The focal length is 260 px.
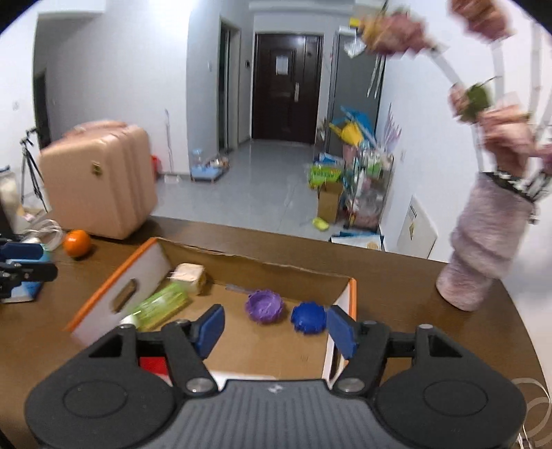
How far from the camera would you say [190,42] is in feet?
6.266

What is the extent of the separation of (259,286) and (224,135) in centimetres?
363.3

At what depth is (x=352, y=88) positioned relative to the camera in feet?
7.461

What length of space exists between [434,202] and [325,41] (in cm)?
390.3

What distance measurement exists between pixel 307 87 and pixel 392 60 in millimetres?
2375

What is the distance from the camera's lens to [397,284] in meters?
0.446

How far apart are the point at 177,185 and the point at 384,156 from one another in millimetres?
2176

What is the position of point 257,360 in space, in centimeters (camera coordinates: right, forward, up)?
(-2.5, 31.2, -14.6)

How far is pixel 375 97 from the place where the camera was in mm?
2271

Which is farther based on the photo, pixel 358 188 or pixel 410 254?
pixel 358 188

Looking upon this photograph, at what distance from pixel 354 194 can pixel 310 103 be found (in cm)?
287.6

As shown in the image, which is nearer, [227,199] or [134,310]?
[134,310]

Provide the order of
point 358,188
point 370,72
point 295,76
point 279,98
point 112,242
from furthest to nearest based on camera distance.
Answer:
1. point 279,98
2. point 295,76
3. point 370,72
4. point 358,188
5. point 112,242

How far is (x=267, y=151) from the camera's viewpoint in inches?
152.05

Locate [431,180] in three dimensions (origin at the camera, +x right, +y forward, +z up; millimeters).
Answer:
(738, 1043, 319)

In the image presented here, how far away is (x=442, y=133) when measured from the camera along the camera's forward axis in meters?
0.922

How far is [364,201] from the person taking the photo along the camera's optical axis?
6.301ft

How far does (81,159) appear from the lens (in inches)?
15.10

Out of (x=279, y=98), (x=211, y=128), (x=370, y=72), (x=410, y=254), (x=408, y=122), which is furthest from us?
(x=279, y=98)

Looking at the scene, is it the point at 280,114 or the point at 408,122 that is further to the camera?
the point at 280,114

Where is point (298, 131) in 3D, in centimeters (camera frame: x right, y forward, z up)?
(39.0, 427.0, 207.4)

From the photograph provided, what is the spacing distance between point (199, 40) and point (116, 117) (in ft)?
4.419

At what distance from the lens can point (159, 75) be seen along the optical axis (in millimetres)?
2070
